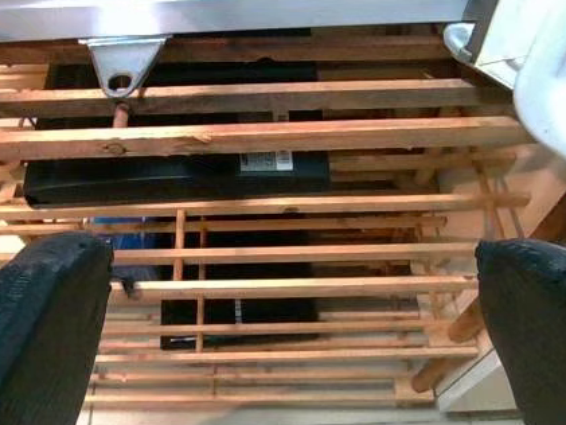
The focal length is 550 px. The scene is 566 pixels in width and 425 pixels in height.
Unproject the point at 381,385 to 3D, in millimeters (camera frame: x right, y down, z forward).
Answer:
(149, 264, 848)

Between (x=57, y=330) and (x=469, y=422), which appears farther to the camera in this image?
(x=469, y=422)

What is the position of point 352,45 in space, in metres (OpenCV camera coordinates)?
(0.039, -0.093, 0.303)

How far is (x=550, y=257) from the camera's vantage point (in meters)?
0.085

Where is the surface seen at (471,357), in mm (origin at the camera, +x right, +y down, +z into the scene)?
(227, 174, 674)

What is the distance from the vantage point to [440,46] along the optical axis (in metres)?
0.304

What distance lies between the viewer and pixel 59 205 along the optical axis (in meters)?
0.451

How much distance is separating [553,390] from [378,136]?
0.201 metres

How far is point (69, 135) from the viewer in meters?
0.259

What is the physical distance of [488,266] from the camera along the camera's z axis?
10.1 cm

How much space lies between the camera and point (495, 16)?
23.8 cm

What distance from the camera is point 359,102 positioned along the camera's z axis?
284 millimetres

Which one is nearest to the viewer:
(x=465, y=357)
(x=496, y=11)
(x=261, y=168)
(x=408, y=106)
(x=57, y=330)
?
(x=57, y=330)

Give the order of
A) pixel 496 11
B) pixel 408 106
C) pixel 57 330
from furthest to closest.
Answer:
pixel 408 106
pixel 496 11
pixel 57 330

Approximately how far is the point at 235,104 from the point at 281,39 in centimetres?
5.1

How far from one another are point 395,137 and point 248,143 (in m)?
0.074

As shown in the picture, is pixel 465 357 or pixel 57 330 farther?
pixel 465 357

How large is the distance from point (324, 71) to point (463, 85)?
0.080 metres

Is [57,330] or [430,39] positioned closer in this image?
[57,330]

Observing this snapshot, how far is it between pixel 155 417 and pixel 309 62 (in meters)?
0.680

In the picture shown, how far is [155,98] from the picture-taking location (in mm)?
277

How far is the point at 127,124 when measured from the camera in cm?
27.3
